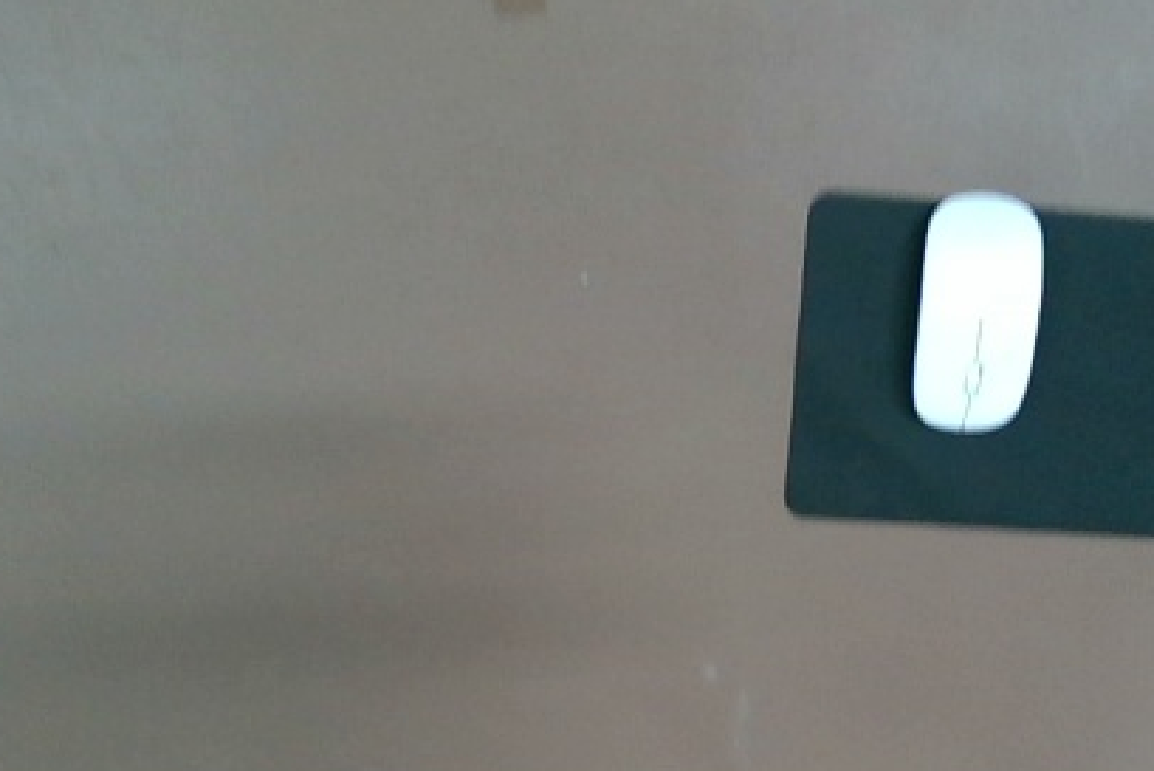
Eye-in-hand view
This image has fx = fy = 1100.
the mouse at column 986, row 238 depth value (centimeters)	52
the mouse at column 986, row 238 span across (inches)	2
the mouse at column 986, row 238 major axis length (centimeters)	12
